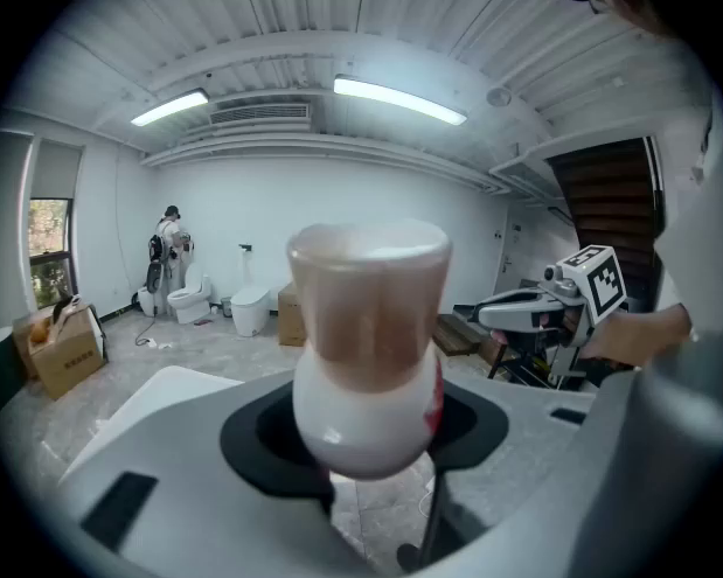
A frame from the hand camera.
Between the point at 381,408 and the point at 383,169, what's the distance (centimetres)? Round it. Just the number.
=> 311
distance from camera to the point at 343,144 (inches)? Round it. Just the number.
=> 77
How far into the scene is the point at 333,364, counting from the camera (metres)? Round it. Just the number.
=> 0.07
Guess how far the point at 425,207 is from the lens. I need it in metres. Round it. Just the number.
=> 2.68
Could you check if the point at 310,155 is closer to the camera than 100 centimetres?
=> Nope.
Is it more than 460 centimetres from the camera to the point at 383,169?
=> Nope.
